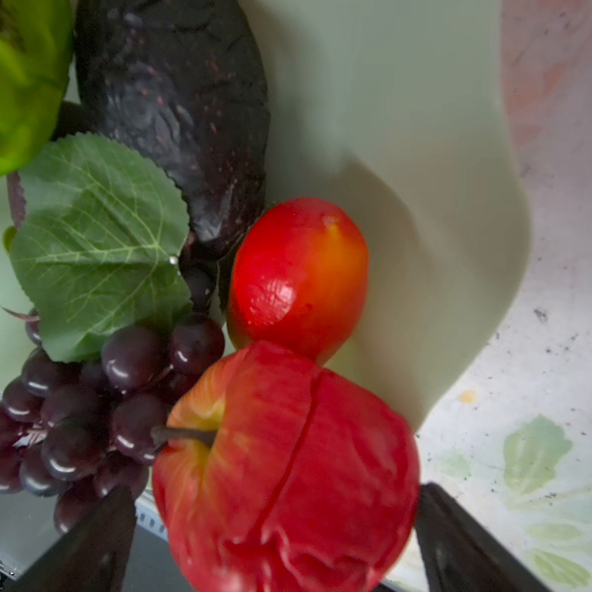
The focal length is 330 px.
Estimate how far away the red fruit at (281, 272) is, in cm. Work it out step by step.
Actual size: about 4.1 cm
Edges: (234, 264), (367, 289)
Size in pixels = sqrt((367 - 234)^2 + (289 - 264)^2) = 135 px
Distance = focal length * actual size / size in pixels = 330 * 4.1 / 135 = 10.0 cm
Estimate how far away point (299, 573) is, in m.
0.066
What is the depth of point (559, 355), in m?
0.144
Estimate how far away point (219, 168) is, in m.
0.099
